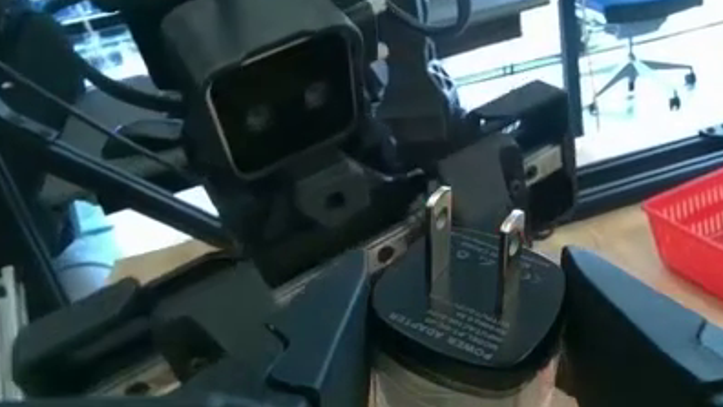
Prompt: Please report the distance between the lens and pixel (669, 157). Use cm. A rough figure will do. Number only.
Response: 63

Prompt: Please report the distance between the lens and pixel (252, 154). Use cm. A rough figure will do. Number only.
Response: 18

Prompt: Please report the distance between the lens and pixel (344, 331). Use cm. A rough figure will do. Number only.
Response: 8

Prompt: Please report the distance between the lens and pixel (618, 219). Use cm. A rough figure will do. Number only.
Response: 56

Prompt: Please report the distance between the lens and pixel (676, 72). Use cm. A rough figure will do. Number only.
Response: 307

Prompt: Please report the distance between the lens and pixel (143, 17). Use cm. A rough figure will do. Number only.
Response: 20

